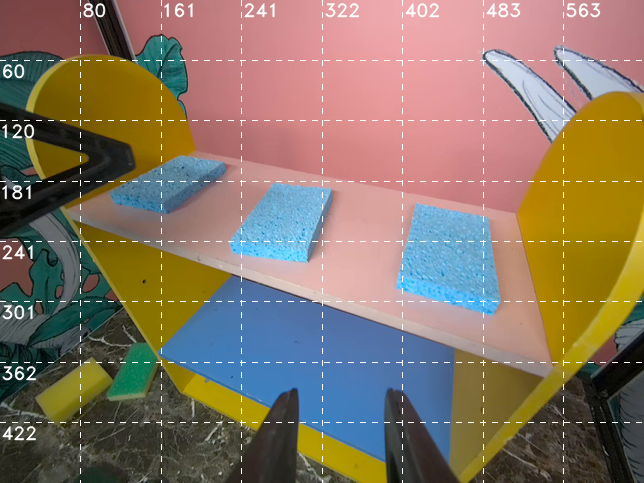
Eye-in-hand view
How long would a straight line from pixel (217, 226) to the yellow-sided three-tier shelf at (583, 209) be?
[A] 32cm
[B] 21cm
[A] 32cm

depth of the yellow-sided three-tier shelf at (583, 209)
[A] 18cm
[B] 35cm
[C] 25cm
[A] 18cm

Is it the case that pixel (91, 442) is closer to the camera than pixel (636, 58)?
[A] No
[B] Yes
[A] No

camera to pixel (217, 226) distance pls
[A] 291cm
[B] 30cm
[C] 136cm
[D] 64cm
[B] 30cm

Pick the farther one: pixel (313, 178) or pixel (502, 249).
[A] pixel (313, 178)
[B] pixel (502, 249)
[A] pixel (313, 178)

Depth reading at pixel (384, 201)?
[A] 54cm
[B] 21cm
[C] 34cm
[C] 34cm

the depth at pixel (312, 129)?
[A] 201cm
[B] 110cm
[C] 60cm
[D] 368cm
[C] 60cm

